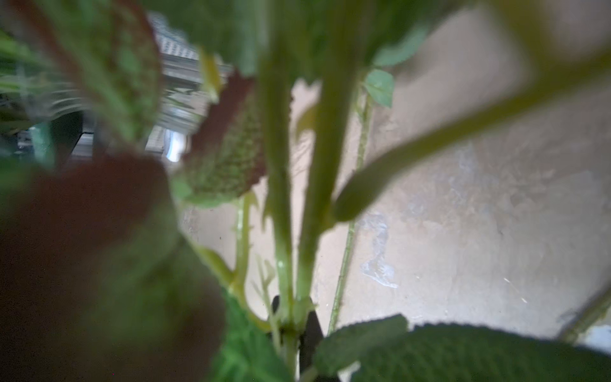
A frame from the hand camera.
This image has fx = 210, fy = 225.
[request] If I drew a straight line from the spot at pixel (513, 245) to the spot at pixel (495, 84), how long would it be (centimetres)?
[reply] Approximately 9.1 cm.
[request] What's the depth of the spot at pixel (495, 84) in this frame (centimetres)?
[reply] Approximately 13.2 cm.
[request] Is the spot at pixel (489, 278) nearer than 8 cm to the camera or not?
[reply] No.
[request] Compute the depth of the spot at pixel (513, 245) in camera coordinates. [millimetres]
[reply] Approximately 126 mm.
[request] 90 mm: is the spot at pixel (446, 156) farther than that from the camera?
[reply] Yes.
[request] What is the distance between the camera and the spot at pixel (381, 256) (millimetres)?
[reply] Approximately 184 mm.
